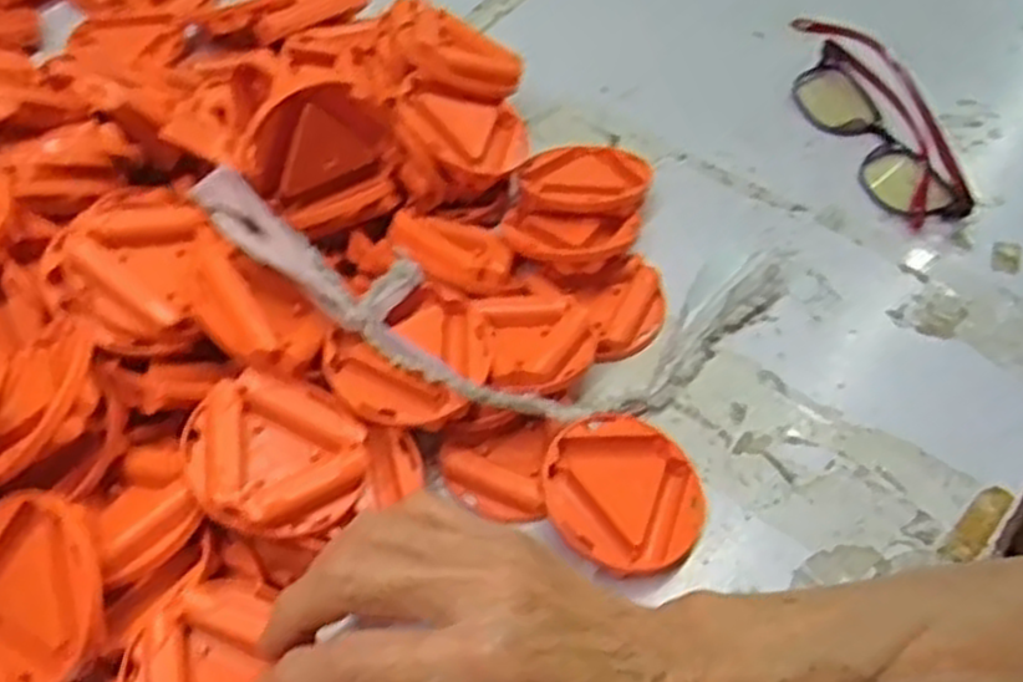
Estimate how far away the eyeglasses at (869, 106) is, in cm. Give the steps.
Edges: (795, 19), (959, 219)
True size ≈ 13.2 cm
Apparent size = sqrt((959 - 795)^2 + (219 - 19)^2) = 259 px
Focal length ≈ 950 px
Distance from the camera = focal length * true size / apparent size = 950 * 13.2 / 259 = 48.4 cm
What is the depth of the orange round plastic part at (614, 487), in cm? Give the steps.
Edges: (543, 495), (705, 495)
True size ≈ 6.3 cm
Apparent size = 705 - 543 = 162 px
Distance from the camera = focal length * true size / apparent size = 950 * 6.3 / 162 = 36.9 cm
